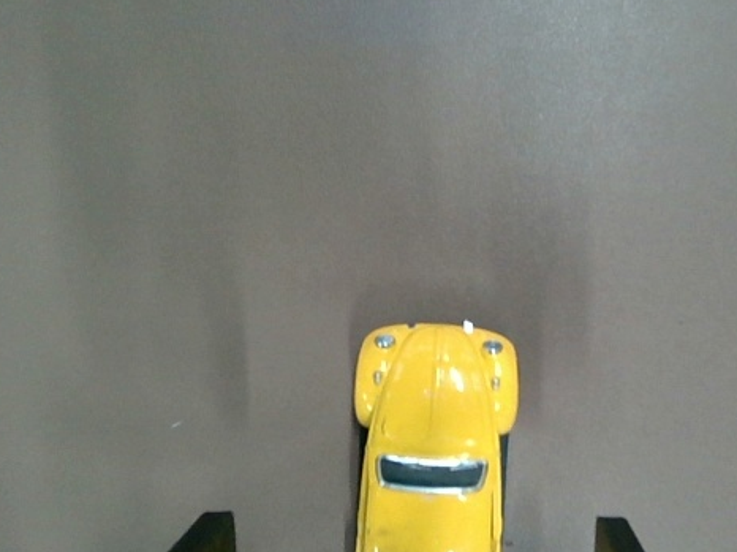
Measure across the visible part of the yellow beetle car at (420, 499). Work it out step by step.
True size ≈ 4.0 cm
Opposite edges: (357, 498), (503, 501)
Size in the image = √((503 − 357)² + (501 − 498)²) = 146 px
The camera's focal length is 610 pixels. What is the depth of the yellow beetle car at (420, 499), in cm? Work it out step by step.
Distance = focal length × true size ÷ size in the image = 610 × 4.0 ÷ 146 = 16.7 cm
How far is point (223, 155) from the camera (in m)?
0.190
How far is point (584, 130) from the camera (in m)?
0.192
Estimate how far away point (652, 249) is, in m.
0.196
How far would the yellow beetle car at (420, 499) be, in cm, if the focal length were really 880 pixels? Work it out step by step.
Distance = focal length × true size ÷ size in the image = 880 × 4.0 ÷ 146 = 24.1 cm
